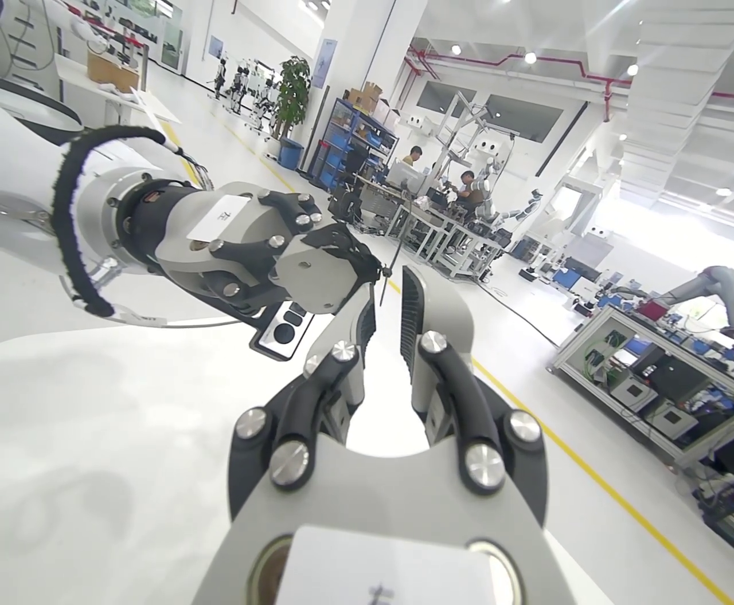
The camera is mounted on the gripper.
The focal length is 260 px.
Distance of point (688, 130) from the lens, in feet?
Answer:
11.9 ft from the camera.
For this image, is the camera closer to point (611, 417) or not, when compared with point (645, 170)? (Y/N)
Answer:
Y.
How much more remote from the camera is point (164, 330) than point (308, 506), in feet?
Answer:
Looks like 1.2 ft.
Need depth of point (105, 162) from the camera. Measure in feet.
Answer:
Estimated at 0.5 ft.
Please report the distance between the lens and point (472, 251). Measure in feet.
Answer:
Point (472, 251) sits about 13.2 ft away.
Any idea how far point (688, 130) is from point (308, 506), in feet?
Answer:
It comes to 19.7 ft.
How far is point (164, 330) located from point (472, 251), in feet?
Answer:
Roughly 13.2 ft in a straight line.
